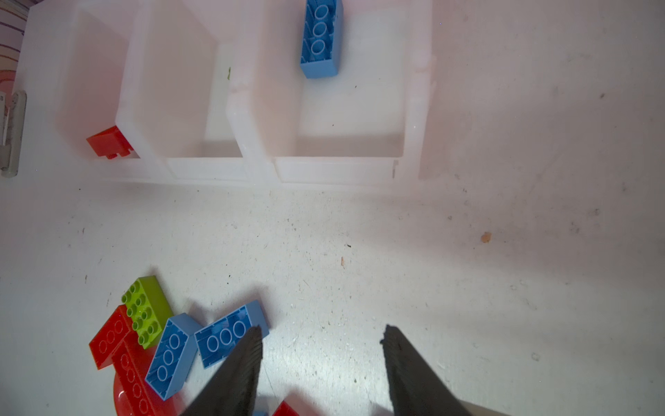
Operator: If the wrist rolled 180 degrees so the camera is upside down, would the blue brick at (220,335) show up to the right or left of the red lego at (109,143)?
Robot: left
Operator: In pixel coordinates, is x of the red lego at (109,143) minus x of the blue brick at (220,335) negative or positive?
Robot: negative
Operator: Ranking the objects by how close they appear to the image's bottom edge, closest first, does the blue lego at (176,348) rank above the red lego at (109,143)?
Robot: yes
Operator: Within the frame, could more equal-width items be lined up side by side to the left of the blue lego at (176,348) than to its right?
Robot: no
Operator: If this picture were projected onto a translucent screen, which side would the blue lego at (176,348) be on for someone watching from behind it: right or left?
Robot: right
